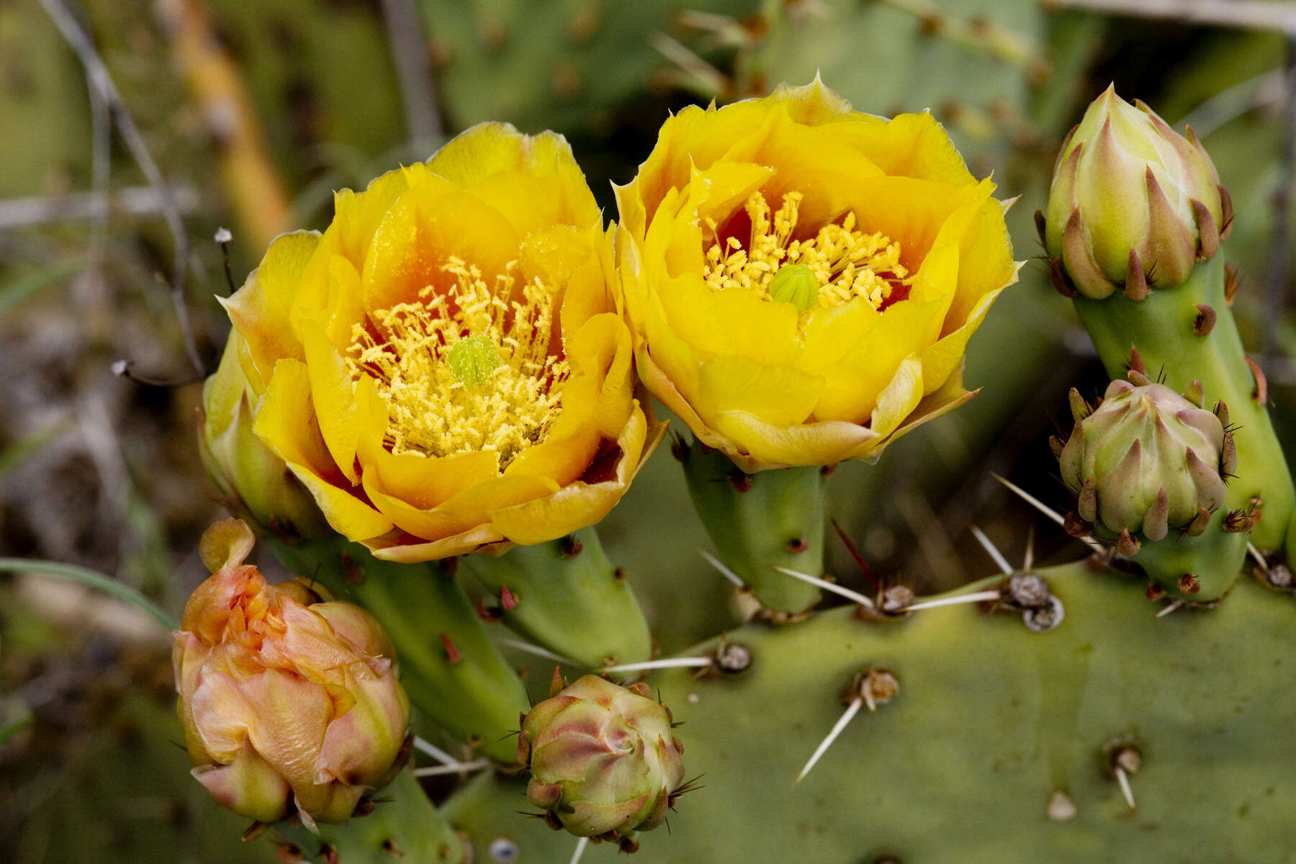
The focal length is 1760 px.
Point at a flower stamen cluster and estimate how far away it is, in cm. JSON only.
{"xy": [466, 366], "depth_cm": 28.1}
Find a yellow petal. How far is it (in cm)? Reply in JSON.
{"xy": [460, 507], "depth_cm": 25.3}
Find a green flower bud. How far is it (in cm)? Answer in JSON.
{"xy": [1132, 201], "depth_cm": 27.6}
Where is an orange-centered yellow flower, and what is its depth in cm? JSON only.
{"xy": [451, 353], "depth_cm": 28.3}
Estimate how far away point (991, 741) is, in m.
0.310
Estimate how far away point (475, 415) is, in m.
0.286
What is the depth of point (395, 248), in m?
0.279
